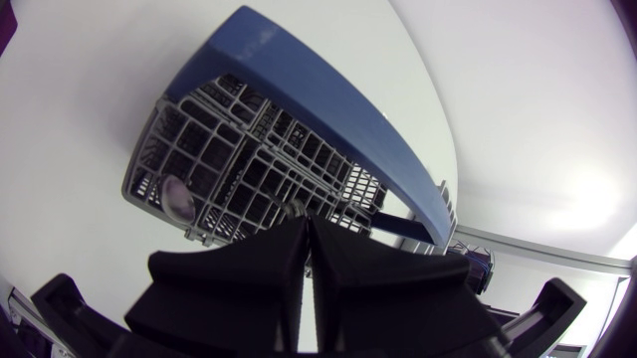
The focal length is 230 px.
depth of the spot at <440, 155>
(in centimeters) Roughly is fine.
62 centimeters.
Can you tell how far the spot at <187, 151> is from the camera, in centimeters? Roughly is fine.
12 centimeters.
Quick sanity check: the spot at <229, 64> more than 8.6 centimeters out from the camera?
No.
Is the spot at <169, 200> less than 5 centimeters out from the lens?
No.
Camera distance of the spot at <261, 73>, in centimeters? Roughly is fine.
5 centimeters.
